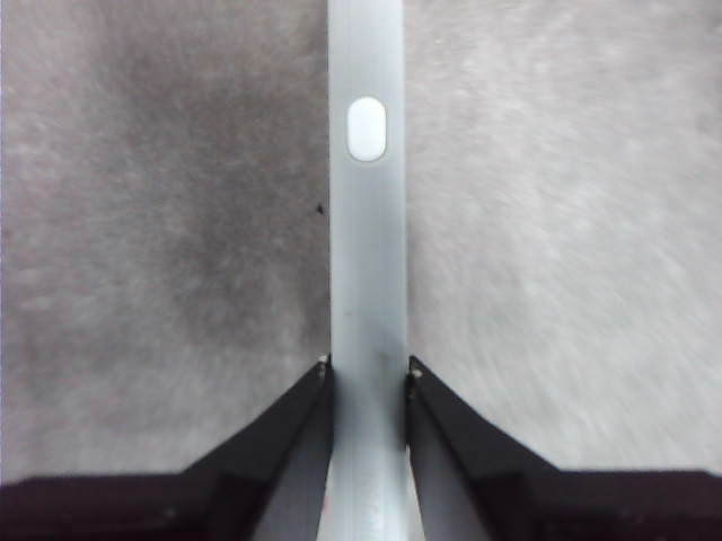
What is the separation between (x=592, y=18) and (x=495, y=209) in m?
0.113

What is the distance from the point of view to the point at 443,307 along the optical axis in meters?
0.211

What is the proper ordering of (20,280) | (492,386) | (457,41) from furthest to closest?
(457,41) > (492,386) > (20,280)

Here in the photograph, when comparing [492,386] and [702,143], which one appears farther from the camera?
[702,143]

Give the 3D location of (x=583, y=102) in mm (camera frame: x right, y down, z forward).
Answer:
(100, -79, 240)

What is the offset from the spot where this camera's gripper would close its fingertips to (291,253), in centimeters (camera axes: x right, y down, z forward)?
(-3.1, -3.4, 6.9)

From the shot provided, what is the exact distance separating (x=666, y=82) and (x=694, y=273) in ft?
0.310

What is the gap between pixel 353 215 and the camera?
11.6cm

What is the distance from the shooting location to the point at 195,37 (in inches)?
8.16

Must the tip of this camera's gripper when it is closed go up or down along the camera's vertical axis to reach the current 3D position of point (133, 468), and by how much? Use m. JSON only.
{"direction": "down", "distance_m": 0.042}

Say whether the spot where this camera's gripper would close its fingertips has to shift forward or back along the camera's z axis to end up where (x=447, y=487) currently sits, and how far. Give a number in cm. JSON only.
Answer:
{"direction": "back", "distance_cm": 4.3}

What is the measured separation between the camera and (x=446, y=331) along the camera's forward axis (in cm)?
21.0

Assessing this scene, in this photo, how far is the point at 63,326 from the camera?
0.596 ft

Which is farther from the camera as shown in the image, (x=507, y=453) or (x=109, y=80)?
(x=109, y=80)

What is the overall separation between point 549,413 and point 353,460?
0.413 ft

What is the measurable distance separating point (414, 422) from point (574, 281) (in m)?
0.142

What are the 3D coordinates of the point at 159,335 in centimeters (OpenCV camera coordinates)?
(-7.7, 2.3, 18.7)

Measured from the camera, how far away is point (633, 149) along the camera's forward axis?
0.792 feet

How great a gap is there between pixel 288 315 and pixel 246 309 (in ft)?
0.052

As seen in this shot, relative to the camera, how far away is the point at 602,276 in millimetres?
228

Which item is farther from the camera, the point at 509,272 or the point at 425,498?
the point at 509,272

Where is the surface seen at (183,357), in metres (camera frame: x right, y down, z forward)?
(-0.068, 0.032, 0.188)

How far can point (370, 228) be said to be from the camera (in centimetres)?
11.6

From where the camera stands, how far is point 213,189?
19.9 centimetres

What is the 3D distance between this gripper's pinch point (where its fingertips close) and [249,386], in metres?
0.075

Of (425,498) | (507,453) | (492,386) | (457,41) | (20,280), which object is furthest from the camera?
(457,41)
